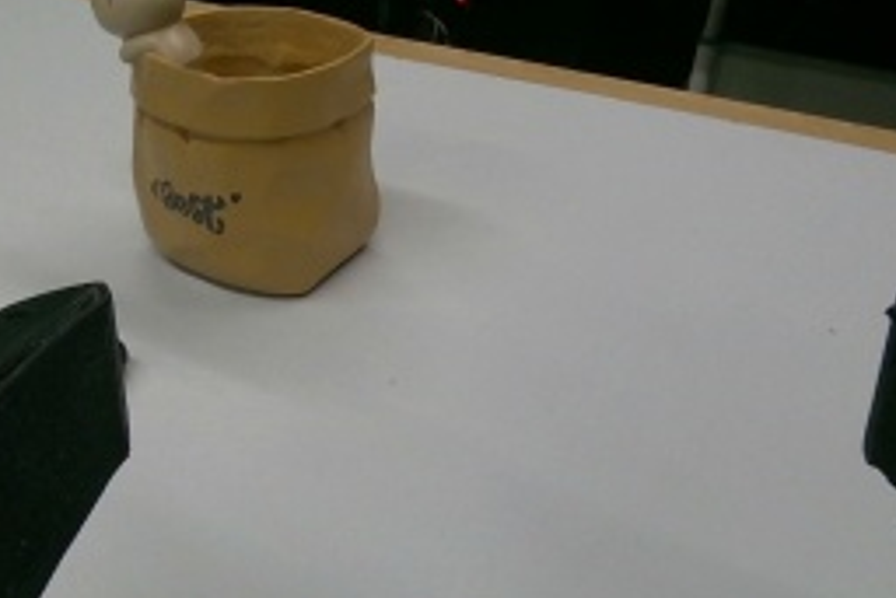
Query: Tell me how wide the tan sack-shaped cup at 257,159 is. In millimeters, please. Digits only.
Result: 76
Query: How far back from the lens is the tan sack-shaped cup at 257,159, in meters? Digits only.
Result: 0.226
